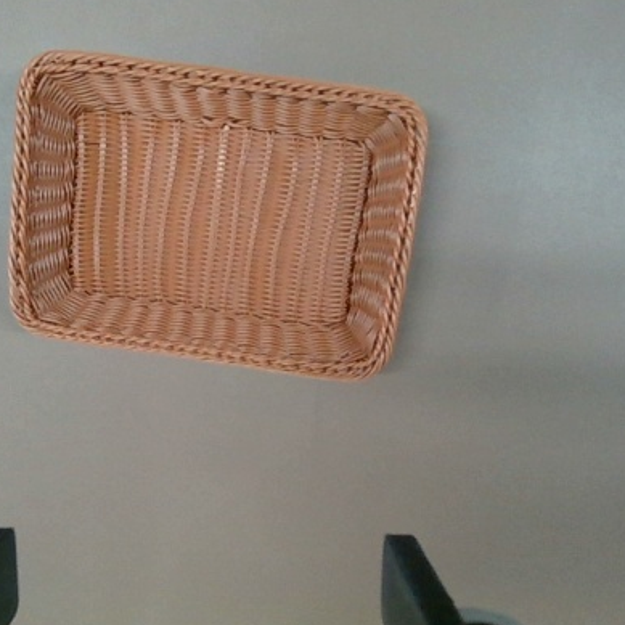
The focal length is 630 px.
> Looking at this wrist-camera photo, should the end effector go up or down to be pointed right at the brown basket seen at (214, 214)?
up
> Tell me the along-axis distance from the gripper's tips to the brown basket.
about 42.4 cm
